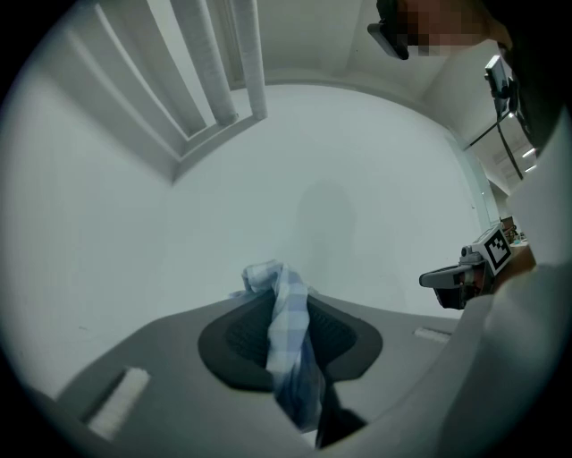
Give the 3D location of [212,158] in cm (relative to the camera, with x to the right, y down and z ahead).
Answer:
(-42.2, -38.8, 66.2)

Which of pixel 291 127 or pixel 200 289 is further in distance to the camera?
pixel 291 127

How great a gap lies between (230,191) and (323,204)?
44.4 centimetres

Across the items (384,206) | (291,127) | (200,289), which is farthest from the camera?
(291,127)

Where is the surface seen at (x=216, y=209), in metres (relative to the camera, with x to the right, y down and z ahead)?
(-0.328, -0.081, 0.589)

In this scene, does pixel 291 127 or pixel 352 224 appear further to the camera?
pixel 291 127

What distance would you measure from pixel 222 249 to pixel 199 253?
0.391 feet

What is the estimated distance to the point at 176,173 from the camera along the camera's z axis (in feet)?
2.14

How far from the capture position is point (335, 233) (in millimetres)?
556

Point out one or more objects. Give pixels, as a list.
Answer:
- checked garment (290, 330)

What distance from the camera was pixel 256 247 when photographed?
547 mm

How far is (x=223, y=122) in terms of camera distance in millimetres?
706

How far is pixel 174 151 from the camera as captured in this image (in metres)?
0.62

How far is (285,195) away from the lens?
1.967ft

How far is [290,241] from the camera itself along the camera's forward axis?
55.2 centimetres

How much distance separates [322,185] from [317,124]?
17.67 inches

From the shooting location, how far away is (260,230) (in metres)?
0.56

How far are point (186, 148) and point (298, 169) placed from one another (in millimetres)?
768
